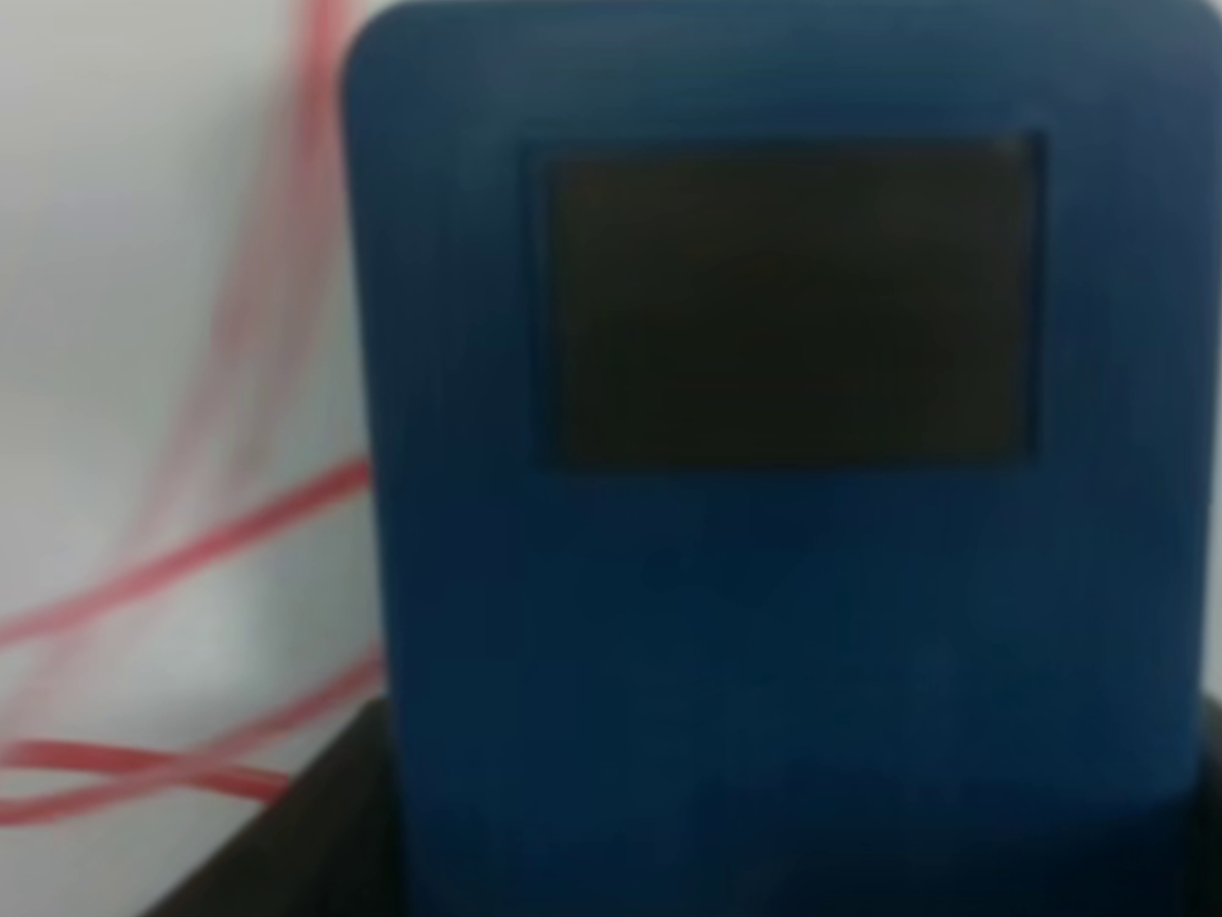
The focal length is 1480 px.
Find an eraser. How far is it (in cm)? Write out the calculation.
Location: (790, 365)
Endpoints: (377, 511), (1208, 511)
Span in pixels = 1208 − 377 = 831 px
True span ≈ 5.0 cm
Depth = focal length × true span ÷ span in pixels = 1480 × 5.0 ÷ 831 = 8.9 cm
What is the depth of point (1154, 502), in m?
0.089
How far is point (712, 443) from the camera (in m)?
0.088
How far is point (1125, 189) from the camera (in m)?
0.085
